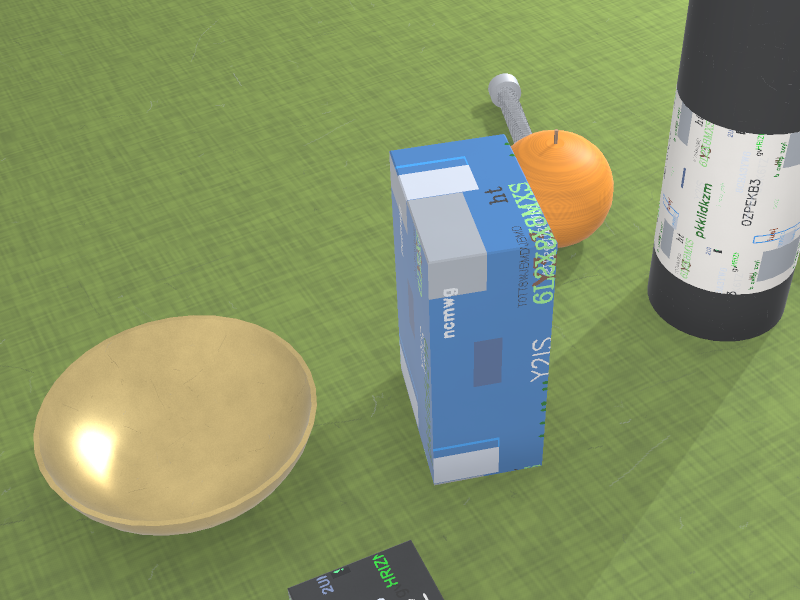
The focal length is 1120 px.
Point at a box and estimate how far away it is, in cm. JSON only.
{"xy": [473, 305], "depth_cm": 54.5}
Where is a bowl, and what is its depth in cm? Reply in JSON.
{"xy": [176, 424], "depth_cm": 66.8}
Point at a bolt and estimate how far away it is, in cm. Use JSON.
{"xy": [510, 104], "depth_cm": 88.4}
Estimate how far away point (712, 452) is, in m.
0.642
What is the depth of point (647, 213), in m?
0.807
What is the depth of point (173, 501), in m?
0.626
